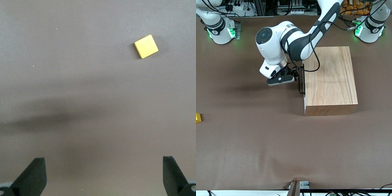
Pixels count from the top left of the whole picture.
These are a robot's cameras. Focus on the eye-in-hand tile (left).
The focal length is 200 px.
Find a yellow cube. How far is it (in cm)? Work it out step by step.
Pixel: (146, 47)
Opposite edges: (137, 51), (155, 42)
Apparent span = sqrt((155 - 137)^2 + (51 - 42)^2) = 20 px
Real span: about 5.5 cm
Depth = focal length * real span / apparent span = 200 * 5.5 / 20 = 55.0 cm
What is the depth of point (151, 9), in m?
0.569
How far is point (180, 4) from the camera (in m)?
0.564
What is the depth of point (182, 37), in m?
0.580
